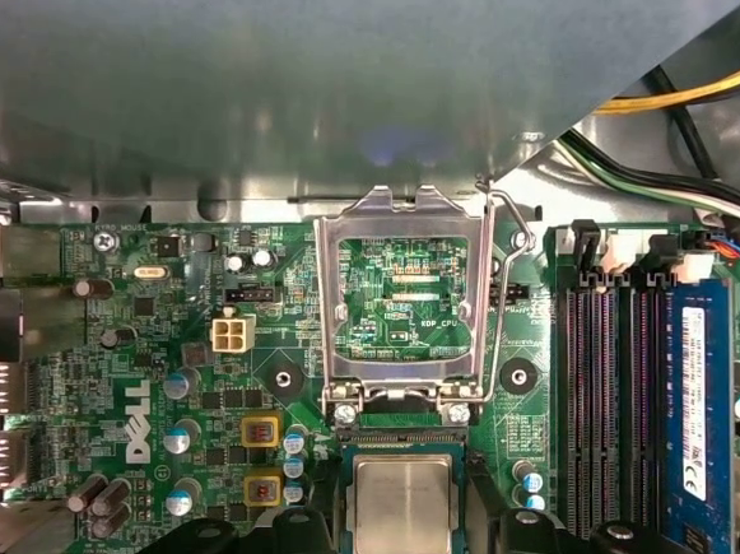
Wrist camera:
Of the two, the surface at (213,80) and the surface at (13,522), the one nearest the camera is the surface at (213,80).
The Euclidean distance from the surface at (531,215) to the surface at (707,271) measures 5.4 cm.
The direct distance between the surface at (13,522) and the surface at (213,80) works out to 14.6 cm.
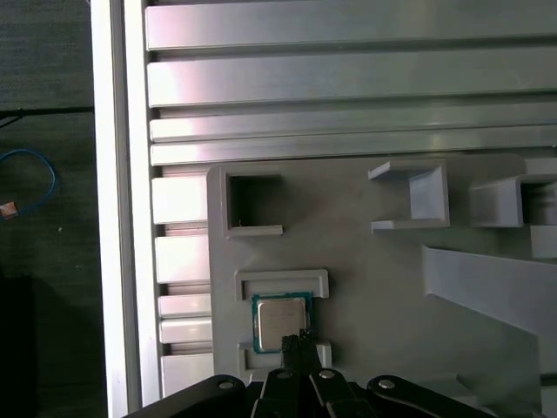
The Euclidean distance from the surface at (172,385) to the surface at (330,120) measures 20.9 cm.
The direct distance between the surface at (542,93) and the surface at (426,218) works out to 13.7 cm.
